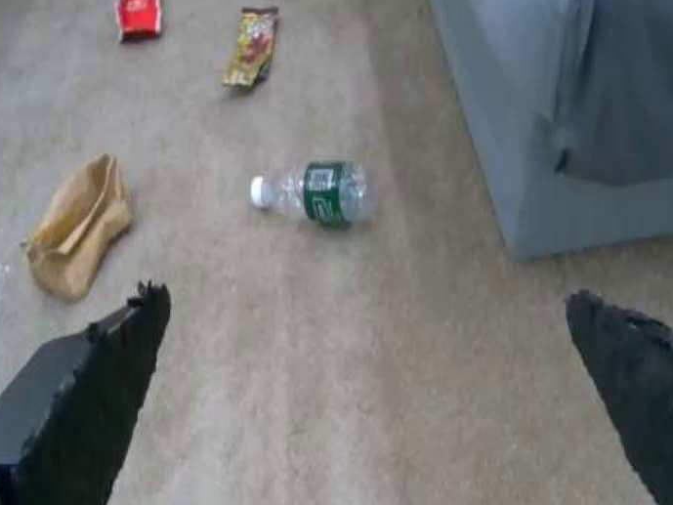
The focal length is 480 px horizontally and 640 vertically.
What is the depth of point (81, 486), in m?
0.078
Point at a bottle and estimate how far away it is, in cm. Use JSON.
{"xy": [329, 192], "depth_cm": 60.6}
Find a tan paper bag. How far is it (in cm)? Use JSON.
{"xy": [88, 212], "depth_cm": 70.0}
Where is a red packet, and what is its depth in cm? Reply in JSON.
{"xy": [137, 7], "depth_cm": 102.0}
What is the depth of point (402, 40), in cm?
85.3
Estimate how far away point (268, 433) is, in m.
0.528
